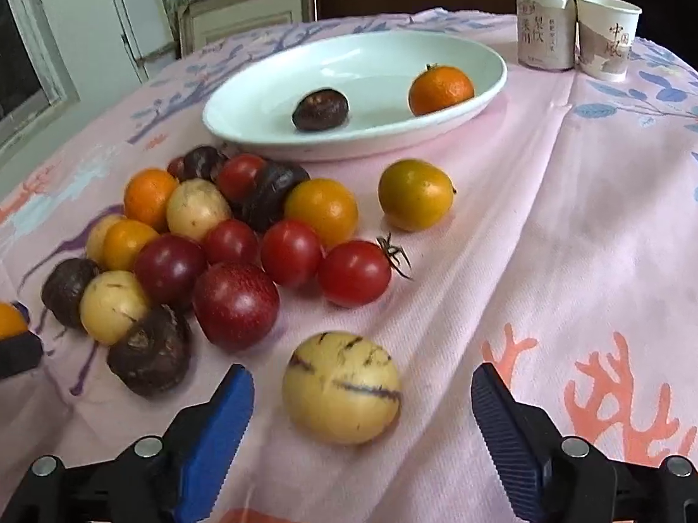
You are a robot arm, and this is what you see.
With two side-by-side cameras at this spot, which would have the smaller pixel offset between views: the striped yellow melon or the paper cup? Format: JSON
Answer:
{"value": "the paper cup"}
If I drag the paper cup straight toward the striped yellow melon, which way does it move in the image, left or right? Format: JSON
Answer:
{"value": "left"}
To guide a person at the camera from the yellow-green citrus to the paper cup, do I say go right or left? Format: JSON
Answer:
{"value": "right"}
In a Cartesian frame with y pointing up over the image, would subtracting the y of the striped yellow melon from the y of the paper cup give a positive or negative number? Format: JSON
Answer:
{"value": "positive"}
